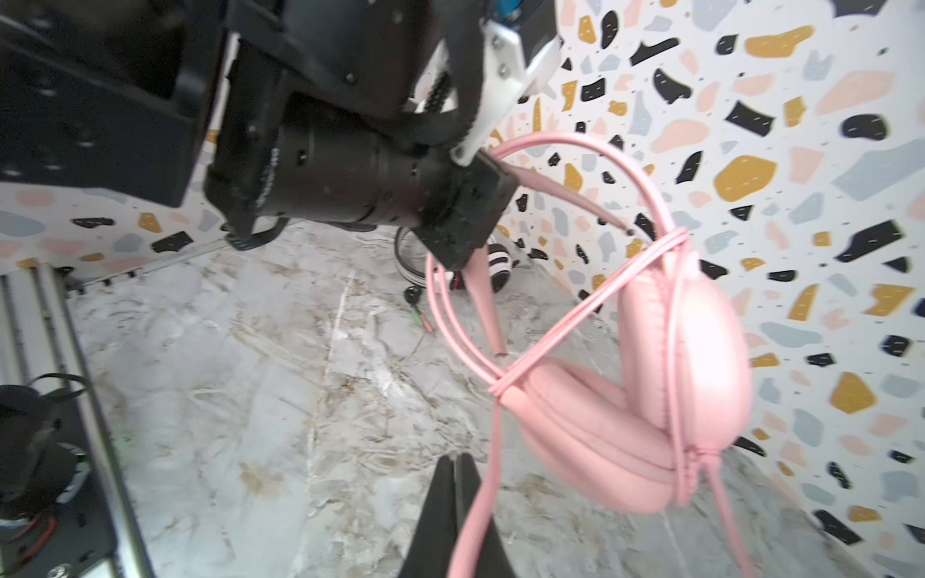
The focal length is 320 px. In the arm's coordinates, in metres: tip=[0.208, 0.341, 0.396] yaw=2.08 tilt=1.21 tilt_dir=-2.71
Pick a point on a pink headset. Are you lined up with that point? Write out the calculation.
Pink headset: pixel (627, 442)
Spot straight below the gripper: (380, 569)
Offset right in the image: about 0.115 m
Offset up in the image: about 0.036 m
Image right, in the arm's axes = (cos(yaw), sin(yaw)) = (cos(2.08), sin(2.08)) = (-0.487, 0.873)
Image up, in the arm's axes = (-sin(yaw), cos(yaw)) = (-0.873, -0.487)
Move = offset right * image right + offset up * image up = 0.115 * (-0.487, 0.873) + 0.036 * (-0.873, -0.487) = (-0.087, 0.083) m
New position = tip + move = (0.208, 0.341) + (-0.087, 0.083) = (0.121, 0.424) m
Length of the move = sqrt((-0.087)^2 + 0.083^2) = 0.120 m
Lined up (within 0.02 m)? 0.120 >= 0.02, so no
